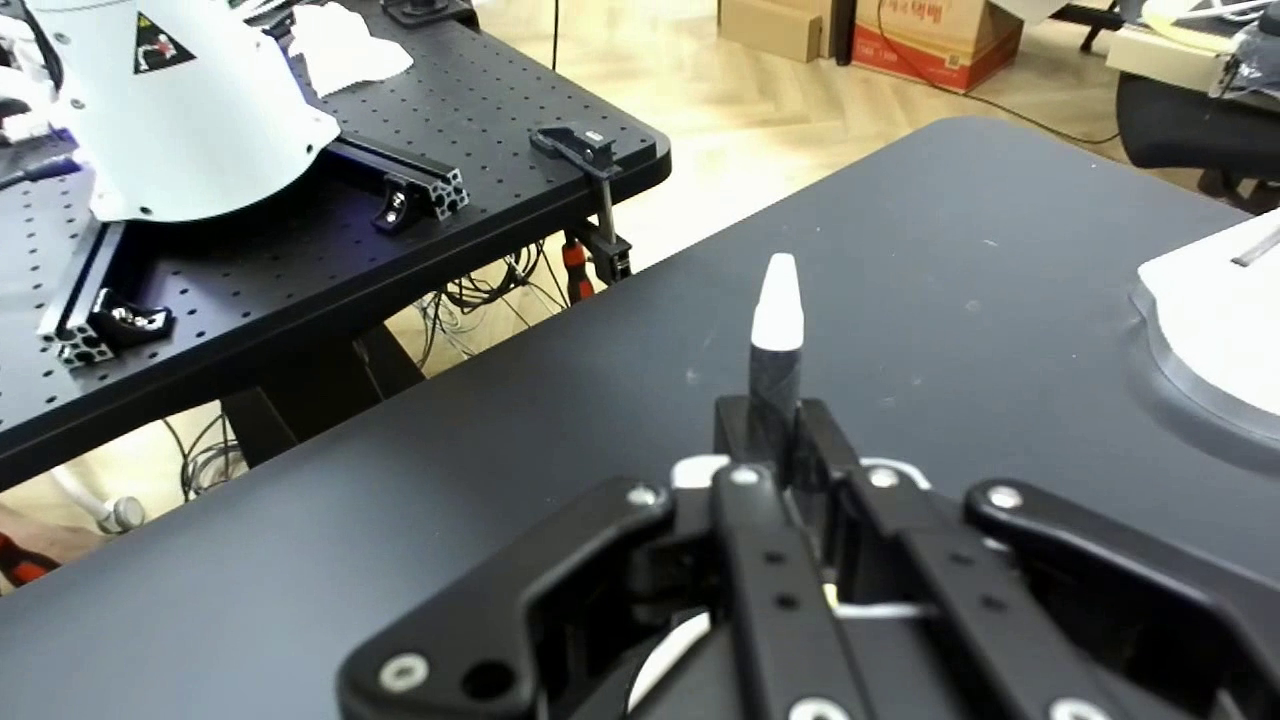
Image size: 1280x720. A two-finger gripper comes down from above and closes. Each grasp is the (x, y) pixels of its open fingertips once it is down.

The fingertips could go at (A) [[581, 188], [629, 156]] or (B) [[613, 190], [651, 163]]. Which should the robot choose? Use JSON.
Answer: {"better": "A", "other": "misses"}

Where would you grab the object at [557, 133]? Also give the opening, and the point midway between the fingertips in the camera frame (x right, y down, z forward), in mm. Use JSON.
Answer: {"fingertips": [[569, 182], [636, 157]], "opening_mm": 59, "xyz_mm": [-31, -151, 569]}

